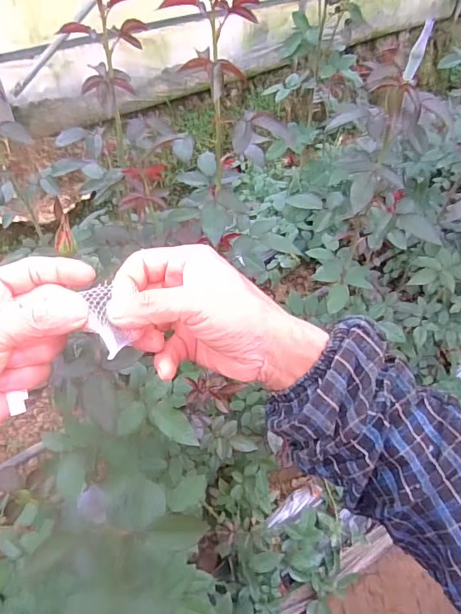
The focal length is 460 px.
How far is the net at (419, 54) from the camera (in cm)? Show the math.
Edges: (430, 18), (406, 83)
Actual span: about 7.5 cm
Span in the image = sqrt((430 - 406)^2 + (83 - 18)^2) = 69 px
Distance = focal length * actual span / span in the image = 460 * 7.5 / 69 = 50.0 cm
